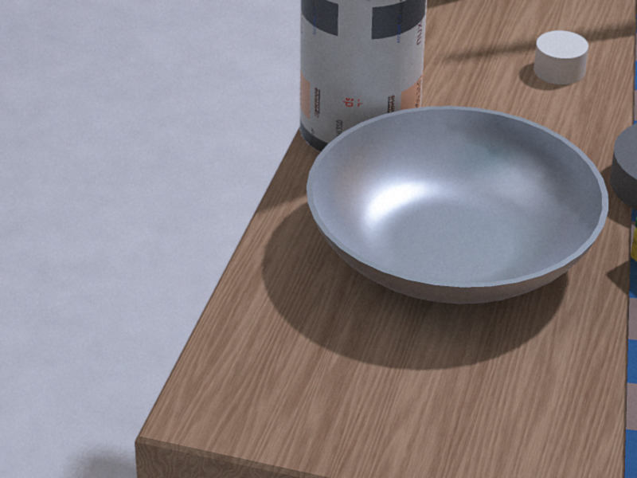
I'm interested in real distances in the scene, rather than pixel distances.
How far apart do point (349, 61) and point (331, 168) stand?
0.186 ft

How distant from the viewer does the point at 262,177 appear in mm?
2062

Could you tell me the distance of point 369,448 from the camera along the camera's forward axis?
813mm

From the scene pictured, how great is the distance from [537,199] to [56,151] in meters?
1.23

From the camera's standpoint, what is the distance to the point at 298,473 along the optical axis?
80.1 centimetres

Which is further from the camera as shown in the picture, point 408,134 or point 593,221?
point 408,134

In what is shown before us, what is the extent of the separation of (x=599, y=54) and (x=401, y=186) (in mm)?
188

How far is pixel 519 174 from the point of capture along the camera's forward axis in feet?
3.12

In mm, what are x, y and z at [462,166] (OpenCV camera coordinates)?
(76, -38, 960)

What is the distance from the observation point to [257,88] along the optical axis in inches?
86.81

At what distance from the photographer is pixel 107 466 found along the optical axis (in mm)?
1702

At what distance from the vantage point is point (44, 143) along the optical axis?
210.8cm

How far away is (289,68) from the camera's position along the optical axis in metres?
2.24

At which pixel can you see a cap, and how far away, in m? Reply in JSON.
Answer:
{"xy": [560, 57], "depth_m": 1.035}

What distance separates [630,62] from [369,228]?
229mm

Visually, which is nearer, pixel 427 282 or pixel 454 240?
pixel 427 282

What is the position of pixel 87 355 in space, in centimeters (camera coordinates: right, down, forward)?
(-23.1, 11.7, 182.2)
